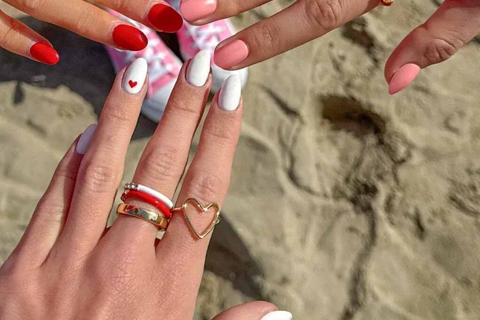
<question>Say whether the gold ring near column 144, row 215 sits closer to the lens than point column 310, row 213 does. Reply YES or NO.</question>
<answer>YES.</answer>
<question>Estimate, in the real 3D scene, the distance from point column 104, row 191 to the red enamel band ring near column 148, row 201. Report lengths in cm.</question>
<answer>1.6 centimetres.</answer>
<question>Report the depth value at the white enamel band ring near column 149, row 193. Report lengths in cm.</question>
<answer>23.9 centimetres.</answer>
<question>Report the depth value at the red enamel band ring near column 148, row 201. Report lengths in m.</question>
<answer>0.238 metres.</answer>
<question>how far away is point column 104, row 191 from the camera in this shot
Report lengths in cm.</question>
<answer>23.9 centimetres.</answer>
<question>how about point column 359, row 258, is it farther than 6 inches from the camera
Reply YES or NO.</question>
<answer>YES.</answer>
